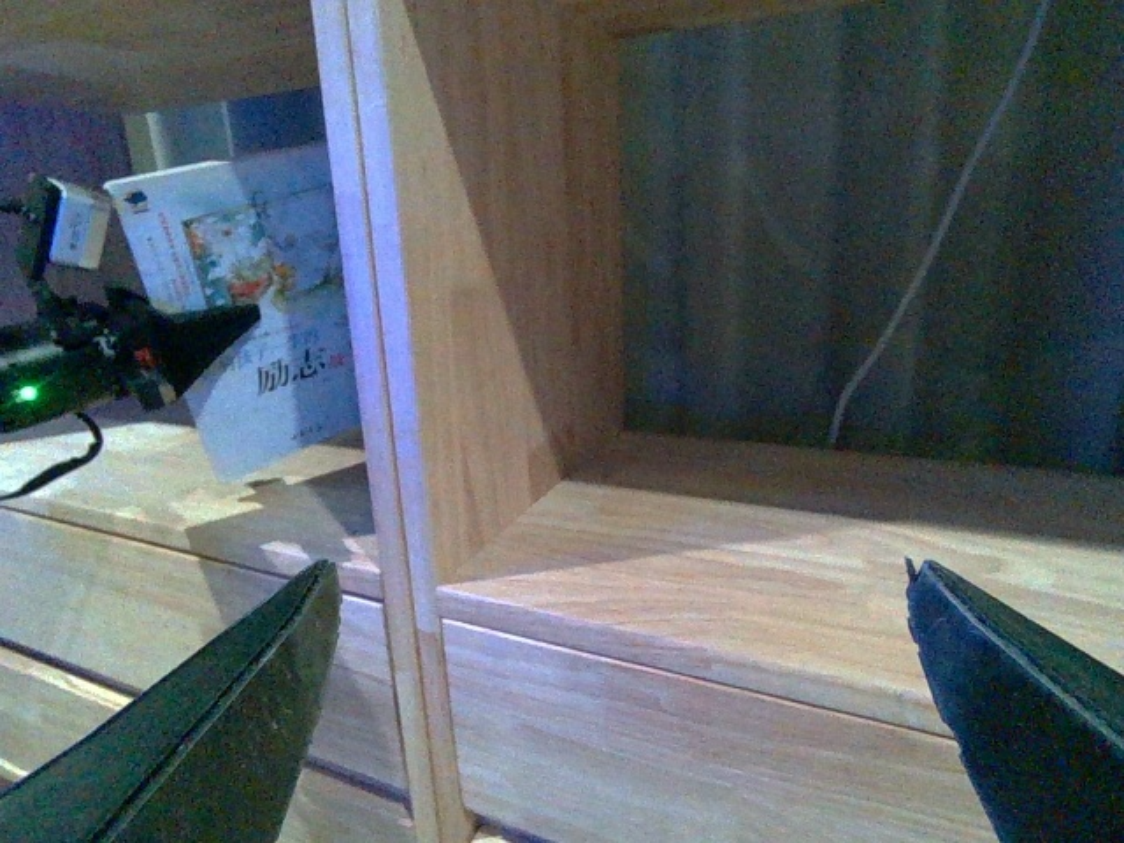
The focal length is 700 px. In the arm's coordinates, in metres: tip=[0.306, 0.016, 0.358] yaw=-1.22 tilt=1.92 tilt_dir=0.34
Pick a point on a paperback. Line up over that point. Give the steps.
Paperback: pixel (264, 353)
Where the gripper would land: below the image
Offset right in the image: about -0.213 m
Offset up in the image: about 0.386 m
Image right, in the arm's axes = (cos(yaw), sin(yaw)) = (cos(-1.22), sin(-1.22)) = (0.344, -0.939)
Image up, in the arm's axes = (-sin(yaw), cos(yaw)) = (0.939, 0.344)
Move = offset right * image right + offset up * image up = -0.213 * (0.344, -0.939) + 0.386 * (0.939, 0.344) = (0.289, 0.333) m
Goal = tip + move = (0.306, 0.016) + (0.289, 0.333) = (0.595, 0.349) m
Length of the move = sqrt(0.289^2 + 0.333^2) = 0.441 m
Lined up before moving (within 0.02 m)? 0.441 >= 0.02, so no
